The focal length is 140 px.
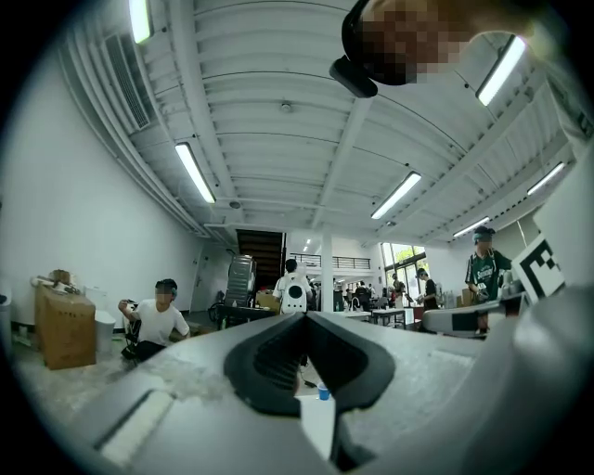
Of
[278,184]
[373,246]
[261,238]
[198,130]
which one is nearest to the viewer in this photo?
[198,130]

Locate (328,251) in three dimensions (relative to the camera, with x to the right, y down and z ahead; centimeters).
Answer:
(61.2, 25.1, 313.2)

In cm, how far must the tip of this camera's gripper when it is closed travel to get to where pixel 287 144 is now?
191.0

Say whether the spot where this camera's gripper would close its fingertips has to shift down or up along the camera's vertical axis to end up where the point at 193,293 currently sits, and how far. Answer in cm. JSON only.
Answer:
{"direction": "down", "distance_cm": 140.1}

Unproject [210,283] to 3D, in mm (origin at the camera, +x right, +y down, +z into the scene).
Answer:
(-2921, 1371, 3937)

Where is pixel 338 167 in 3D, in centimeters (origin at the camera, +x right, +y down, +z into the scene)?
(47.8, -94.8, 164.9)

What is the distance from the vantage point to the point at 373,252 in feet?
17.56

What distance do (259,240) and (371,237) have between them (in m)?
2.95

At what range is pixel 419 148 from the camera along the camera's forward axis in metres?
1.32

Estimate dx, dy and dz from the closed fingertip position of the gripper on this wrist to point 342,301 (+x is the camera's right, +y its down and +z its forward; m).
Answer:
(0.913, 1.328, 2.833)

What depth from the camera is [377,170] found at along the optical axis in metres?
1.78

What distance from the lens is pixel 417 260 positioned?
4.87 metres

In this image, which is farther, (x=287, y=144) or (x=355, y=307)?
(x=355, y=307)

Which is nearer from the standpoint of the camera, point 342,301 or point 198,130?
point 198,130

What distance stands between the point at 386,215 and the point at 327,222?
4.496 feet

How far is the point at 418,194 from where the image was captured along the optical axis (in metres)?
2.09

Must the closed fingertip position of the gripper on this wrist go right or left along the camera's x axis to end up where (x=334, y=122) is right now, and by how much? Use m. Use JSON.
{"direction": "right", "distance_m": 0.361}

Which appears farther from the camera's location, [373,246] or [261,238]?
[373,246]

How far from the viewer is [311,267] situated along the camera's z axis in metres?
4.76

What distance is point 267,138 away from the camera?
145.4 cm

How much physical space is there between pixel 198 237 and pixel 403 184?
4754 mm

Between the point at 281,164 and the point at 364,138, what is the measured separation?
3.729 feet

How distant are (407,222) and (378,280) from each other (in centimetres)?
282.9

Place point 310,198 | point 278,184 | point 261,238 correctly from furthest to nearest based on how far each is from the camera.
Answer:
point 261,238
point 310,198
point 278,184

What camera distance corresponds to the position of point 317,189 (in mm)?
2288

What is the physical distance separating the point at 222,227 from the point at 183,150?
2460 mm

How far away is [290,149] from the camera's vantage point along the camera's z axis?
1608mm
